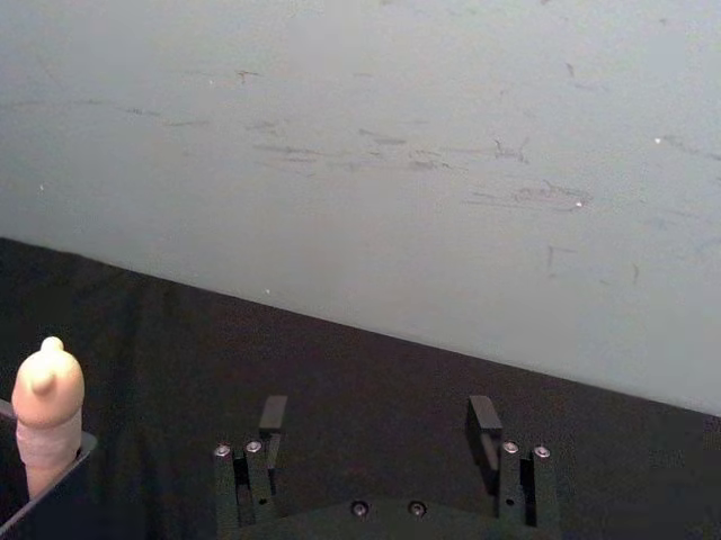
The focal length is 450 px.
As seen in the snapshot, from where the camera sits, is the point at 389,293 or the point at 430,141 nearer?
the point at 430,141

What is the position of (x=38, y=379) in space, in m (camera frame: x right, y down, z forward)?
(-0.087, 0.030, 0.120)

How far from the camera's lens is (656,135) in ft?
0.958

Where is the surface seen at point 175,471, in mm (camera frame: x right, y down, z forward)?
(-116, 128, 280)

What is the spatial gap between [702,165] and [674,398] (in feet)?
0.641

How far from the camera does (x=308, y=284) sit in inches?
17.18

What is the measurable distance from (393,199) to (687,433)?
28.7 cm

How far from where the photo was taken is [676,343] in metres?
0.346

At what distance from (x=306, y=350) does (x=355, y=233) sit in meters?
0.112

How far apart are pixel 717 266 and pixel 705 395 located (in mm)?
116

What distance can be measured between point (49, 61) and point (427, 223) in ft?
1.295

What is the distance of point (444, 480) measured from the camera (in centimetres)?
28.9

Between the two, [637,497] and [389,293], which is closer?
[637,497]

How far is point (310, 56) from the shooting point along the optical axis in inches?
13.53

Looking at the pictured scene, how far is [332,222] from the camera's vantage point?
0.399 m

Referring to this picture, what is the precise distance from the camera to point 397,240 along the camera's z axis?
15.19 inches

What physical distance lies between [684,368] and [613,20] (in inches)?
10.57

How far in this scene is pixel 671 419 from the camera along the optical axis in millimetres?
342

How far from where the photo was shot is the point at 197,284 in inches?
19.00

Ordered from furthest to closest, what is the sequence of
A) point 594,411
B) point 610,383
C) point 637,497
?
point 610,383 → point 594,411 → point 637,497

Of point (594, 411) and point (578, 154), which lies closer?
point (578, 154)

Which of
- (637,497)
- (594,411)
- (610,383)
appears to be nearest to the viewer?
(637,497)

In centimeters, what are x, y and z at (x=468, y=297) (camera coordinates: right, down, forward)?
(9.6, 2.4, 38.7)
